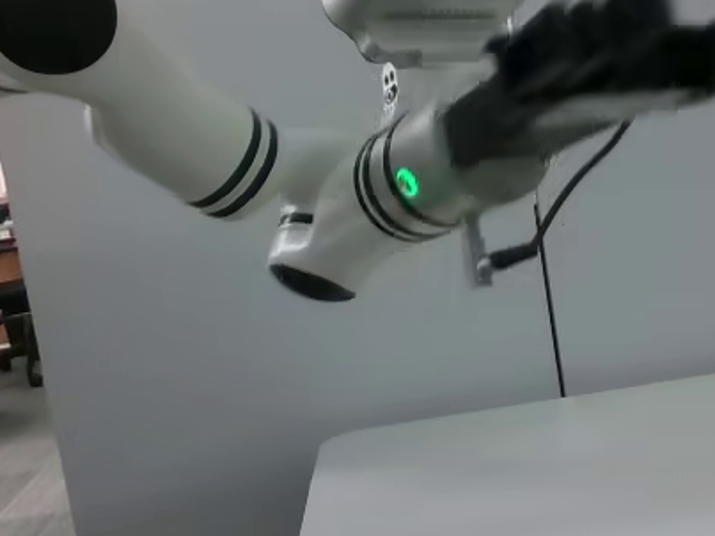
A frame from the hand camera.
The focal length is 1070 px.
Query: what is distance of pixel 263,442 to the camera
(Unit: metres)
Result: 0.861
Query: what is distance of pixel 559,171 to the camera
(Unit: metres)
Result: 0.818
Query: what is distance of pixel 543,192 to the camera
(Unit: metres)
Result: 0.821
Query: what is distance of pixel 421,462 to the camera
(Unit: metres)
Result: 0.759
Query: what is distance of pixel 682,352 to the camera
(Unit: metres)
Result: 0.839
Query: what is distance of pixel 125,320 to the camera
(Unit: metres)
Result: 0.850
